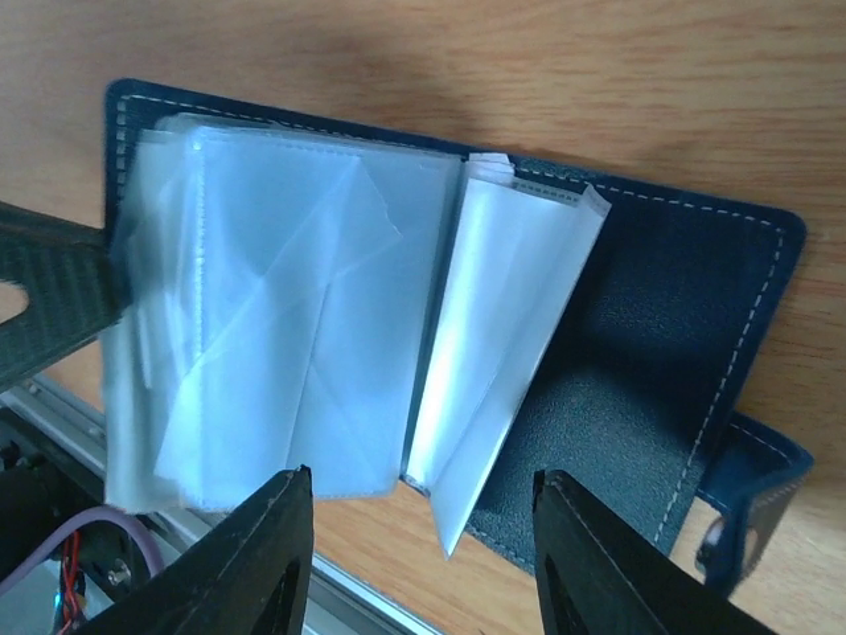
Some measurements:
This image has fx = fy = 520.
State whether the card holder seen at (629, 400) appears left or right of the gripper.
right

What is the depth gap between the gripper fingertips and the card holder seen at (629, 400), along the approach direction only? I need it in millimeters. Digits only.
25

